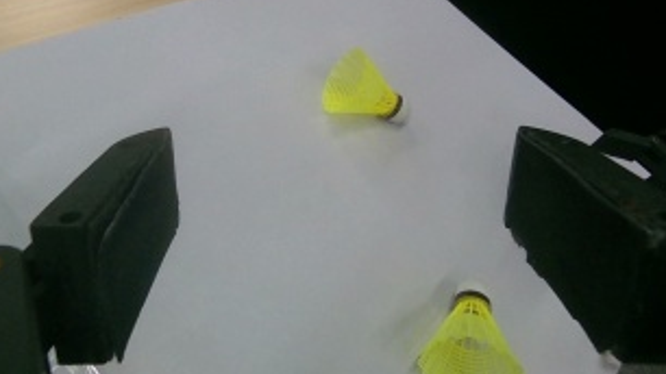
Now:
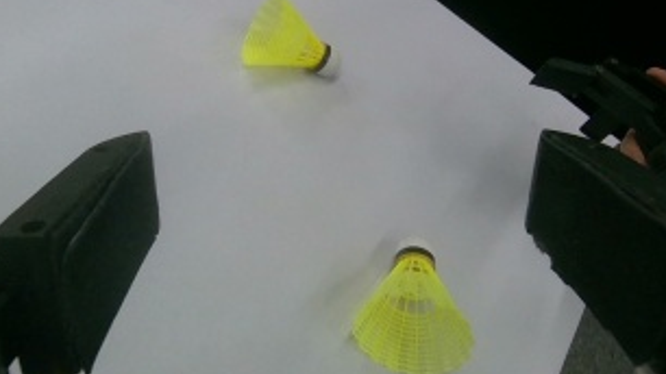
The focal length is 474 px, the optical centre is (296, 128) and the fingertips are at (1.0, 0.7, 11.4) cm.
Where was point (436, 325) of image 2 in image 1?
[491, 362]
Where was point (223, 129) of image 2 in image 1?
[307, 172]
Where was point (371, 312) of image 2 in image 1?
[433, 346]
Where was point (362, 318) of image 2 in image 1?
[425, 351]
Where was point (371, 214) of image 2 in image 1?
[434, 255]
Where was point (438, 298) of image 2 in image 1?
[494, 341]
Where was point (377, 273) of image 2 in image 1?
[439, 310]
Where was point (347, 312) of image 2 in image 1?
[412, 343]
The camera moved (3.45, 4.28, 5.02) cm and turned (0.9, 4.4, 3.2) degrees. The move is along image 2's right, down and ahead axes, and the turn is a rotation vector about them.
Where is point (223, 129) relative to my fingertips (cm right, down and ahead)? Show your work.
In image 1: (307, 172)
Lens distortion: small
Corrected for the turn = (307, 172) rotated by (-0.9, -4.4, -3.2) degrees = (273, 180)
Disparity in y = 180 - 129 = 51 px
Pixels from centre = 180 - 128 = 52 px
Depth = (focal length * move down - pixels from centre * move ahead) / disparity = (474 * 4.28 - 52 * 5.02) / 51 = (2028.72 - 261.04) / 51 = 1767.68 / 51 = 34.7 cm
Right of the camera = (x - centre x) * depth / focal length = (223 - 296) * 34.7 / 474 = -5.3 cm
Down from the camera = (y - centre y) * depth / focal length = (129 - 128) * 34.7 / 474 = 0.1 cm
Offset = (right, down, depth) - fingertips = (-5.3, 0.1, 34.7) - (1.0, 0.7, 11.4) = (-6.3, -0.6, 23.3) cm
Would the fingertips close on that exact spot? no
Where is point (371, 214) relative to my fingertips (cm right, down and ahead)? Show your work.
In image 1: (434, 255)
Lens distortion: small
Corrected for the turn = (434, 255) rotated by (-0.9, -4.4, -3.2) degrees = (403, 254)
Disparity in y = 254 - 214 = 40 px
Pixels from centre = 254 - 128 = 126 px
Depth = (focal length * move down - pixels from centre * move ahead) / disparity = (474 * 4.28 - 126 * 5.02) / 40 = (2028.72 - 632.52) / 40 = 1396.2 / 40 = 34.9 cm
Right of the camera = (x - centre x) * depth / focal length = (371 - 296) * 34.9 / 474 = 5.5 cm
Down from the camera = (y - centre y) * depth / focal length = (214 - 128) * 34.9 / 474 = 6.3 cm
Offset = (right, down, depth) - fingertips = (5.5, 6.3, 34.9) - (1.0, 0.7, 11.4) = (4.5, 5.6, 23.5) cm
Would the fingertips close on that exact spot? no
